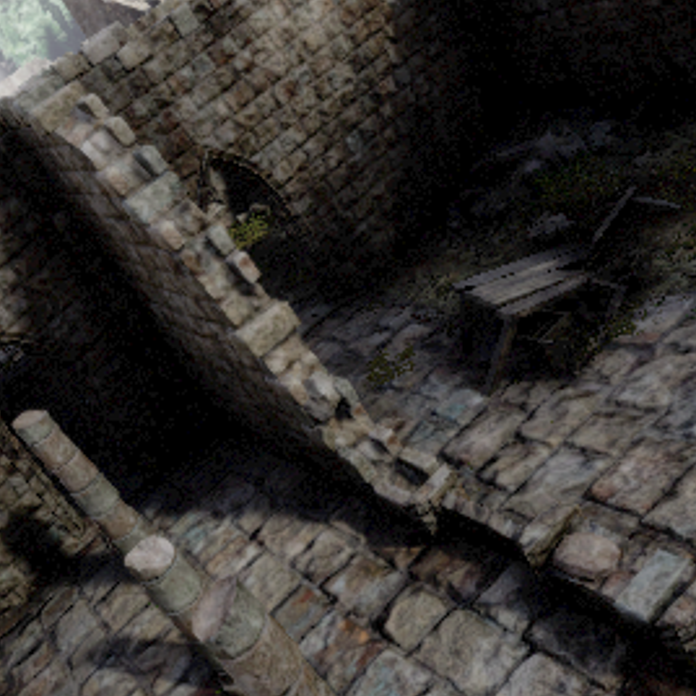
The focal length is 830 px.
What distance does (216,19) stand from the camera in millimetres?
15254

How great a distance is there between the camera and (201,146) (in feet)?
50.4

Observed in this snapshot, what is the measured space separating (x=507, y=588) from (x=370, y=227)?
32.5ft

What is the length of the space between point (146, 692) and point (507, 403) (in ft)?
20.9

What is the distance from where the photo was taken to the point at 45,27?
72.0 m

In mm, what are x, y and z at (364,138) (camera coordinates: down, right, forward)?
(-4282, 240, 17294)

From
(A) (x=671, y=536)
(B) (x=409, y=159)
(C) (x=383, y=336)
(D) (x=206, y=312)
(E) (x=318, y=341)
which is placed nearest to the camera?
(A) (x=671, y=536)

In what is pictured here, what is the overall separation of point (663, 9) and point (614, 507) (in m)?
9.57

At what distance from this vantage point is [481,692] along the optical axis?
840 cm

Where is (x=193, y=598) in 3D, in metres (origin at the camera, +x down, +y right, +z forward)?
(2.88, -1.81, 9.34)

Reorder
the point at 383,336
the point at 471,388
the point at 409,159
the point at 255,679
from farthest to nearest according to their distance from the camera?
the point at 409,159, the point at 383,336, the point at 471,388, the point at 255,679

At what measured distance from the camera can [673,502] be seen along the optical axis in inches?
365

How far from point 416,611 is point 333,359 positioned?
678 centimetres

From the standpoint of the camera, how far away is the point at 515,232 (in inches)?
631

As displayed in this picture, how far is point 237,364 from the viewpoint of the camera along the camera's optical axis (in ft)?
39.0

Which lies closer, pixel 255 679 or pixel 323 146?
pixel 255 679

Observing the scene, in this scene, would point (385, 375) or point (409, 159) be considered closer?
point (385, 375)

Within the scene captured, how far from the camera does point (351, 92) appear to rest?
17.0 metres

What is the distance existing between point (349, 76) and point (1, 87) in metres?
48.0

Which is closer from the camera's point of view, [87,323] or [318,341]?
[87,323]

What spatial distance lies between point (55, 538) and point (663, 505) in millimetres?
10584

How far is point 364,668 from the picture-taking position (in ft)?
30.8

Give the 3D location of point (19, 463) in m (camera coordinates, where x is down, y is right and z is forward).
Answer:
(2.09, -5.97, 14.33)
